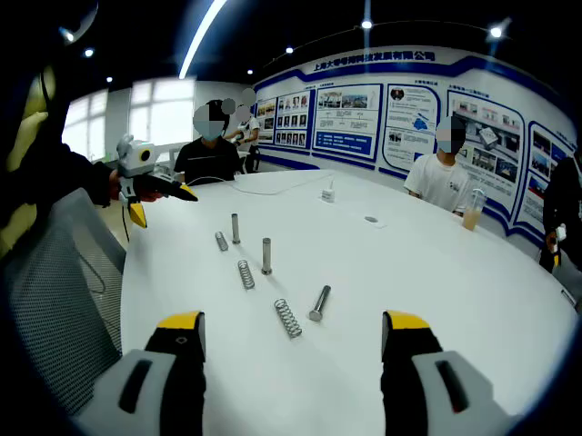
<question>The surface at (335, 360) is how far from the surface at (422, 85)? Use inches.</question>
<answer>95.2</answer>
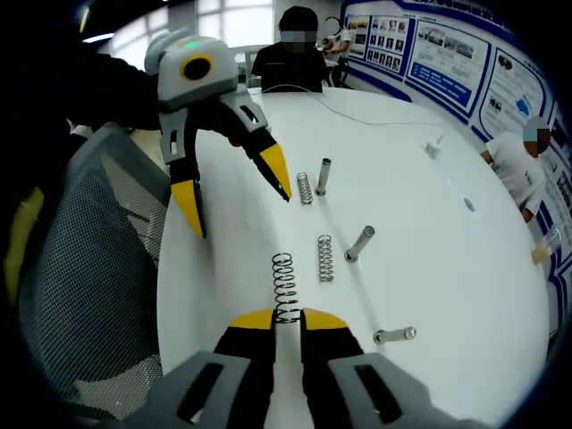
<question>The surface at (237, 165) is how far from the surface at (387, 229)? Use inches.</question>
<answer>10.1</answer>
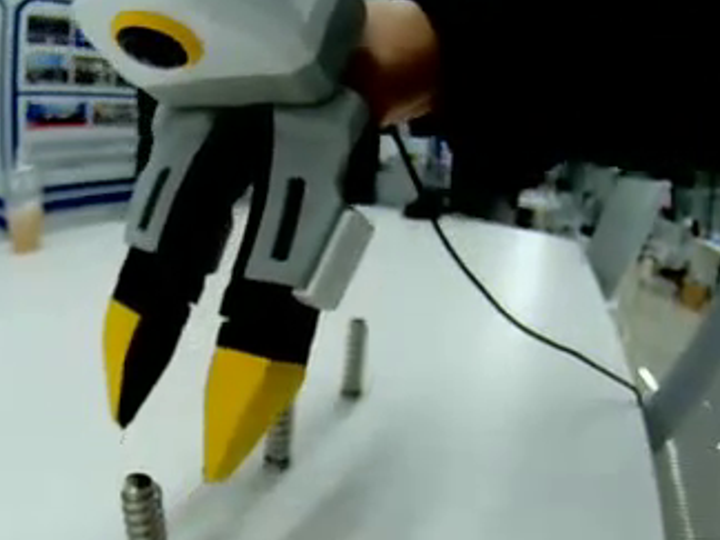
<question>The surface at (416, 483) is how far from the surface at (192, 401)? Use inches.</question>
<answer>6.5</answer>
